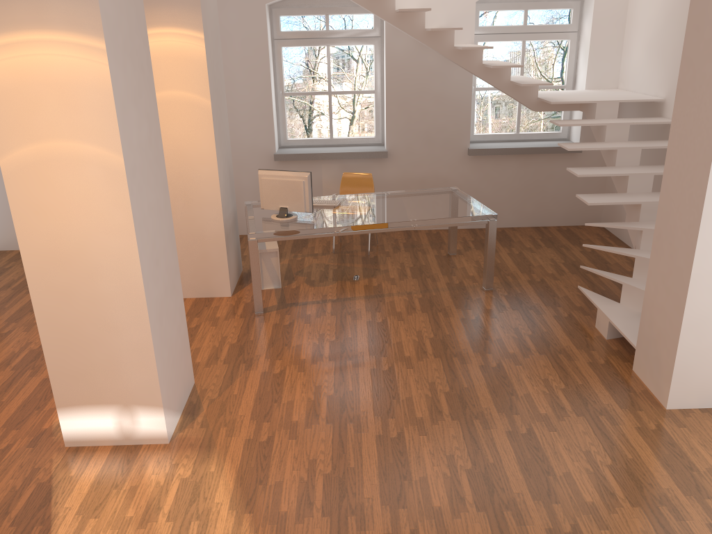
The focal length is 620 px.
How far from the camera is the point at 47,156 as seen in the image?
3131 millimetres

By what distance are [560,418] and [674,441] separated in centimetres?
65

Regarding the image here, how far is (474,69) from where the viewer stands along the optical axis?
6346 millimetres

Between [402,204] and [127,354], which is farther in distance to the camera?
[402,204]

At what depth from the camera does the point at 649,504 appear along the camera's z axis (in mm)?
3194

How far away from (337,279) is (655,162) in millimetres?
3447

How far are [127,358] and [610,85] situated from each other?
20.0ft

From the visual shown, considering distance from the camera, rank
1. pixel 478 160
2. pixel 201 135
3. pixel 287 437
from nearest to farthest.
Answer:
pixel 287 437 < pixel 201 135 < pixel 478 160

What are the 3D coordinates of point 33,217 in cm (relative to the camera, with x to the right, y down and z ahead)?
(-170, -26, 324)

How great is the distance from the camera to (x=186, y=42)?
198 inches

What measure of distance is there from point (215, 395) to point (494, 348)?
2125 mm

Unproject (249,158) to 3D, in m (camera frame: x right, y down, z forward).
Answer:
(-1.26, -1.29, 7.30)

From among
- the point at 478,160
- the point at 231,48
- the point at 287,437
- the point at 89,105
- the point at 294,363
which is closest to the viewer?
the point at 89,105

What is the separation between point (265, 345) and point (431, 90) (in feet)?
12.3

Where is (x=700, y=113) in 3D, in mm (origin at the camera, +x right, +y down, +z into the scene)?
(1955, -870, 3499)

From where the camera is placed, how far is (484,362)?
4589 millimetres

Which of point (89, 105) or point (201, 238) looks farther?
point (201, 238)

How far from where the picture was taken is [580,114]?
7.26 metres

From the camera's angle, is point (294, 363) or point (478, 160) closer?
point (294, 363)

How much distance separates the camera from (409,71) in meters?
6.98

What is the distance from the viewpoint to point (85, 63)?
2974 mm

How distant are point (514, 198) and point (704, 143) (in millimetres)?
4071

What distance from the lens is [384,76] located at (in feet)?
23.8
